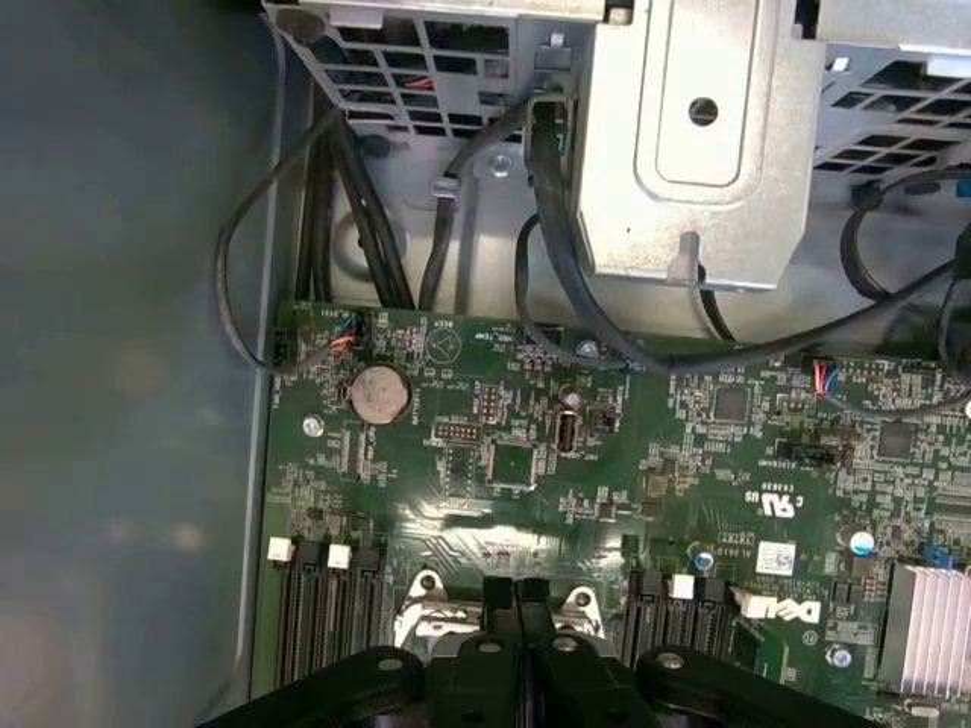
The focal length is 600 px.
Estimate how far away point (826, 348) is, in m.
0.212
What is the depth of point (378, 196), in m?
0.221
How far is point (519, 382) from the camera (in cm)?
21.2
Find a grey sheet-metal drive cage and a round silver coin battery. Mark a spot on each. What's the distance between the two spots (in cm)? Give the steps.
Grey sheet-metal drive cage: pixel (698, 137), depth ≈ 12.5 cm
Round silver coin battery: pixel (380, 393), depth ≈ 20.8 cm
Difference in the image plane ≈ 9.9 cm
Depth difference = 20.8 - 12.5 = 8.3 cm
Total distance = √(difference in the image plane² + depth difference²) = √(9.9² + 8.3²) = 12.9 cm
